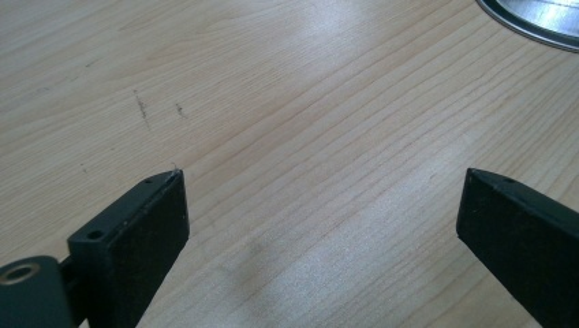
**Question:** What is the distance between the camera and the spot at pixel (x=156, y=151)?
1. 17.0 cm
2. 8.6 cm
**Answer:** 1

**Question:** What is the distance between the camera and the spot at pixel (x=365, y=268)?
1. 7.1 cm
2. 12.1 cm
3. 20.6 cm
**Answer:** 2

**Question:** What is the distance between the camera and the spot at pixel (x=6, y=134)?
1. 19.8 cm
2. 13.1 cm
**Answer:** 1

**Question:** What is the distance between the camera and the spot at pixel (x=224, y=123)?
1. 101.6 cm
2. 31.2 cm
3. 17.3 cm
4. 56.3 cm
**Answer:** 3

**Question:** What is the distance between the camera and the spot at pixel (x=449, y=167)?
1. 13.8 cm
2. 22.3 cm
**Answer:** 1

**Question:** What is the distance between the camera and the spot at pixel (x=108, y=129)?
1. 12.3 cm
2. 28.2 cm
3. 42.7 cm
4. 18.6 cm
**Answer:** 4

